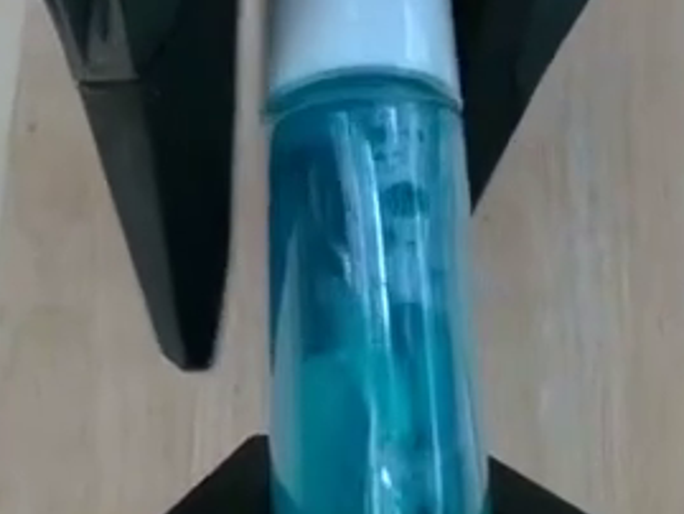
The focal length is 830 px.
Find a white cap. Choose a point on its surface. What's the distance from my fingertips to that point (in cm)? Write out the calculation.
Where the fingertips would meet: at (352, 465), depth ≈ 11.0 cm
White cap: at (362, 8), depth ≈ 8.3 cm
Forward = object depth - fingertip depth = 8.3 - 11.0 = -2.7 cm
Right of the fingertips ≈ -0.1 cm
Down from the fingertips ≈ -5.0 cm
Straight-line distance = √(forward² + right² + down²) = √((-2.7)² + (-0.1)² + (-5.0)²) = 5.7 cm
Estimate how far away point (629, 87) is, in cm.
18.3
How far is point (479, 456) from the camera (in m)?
0.08
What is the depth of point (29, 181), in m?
0.18
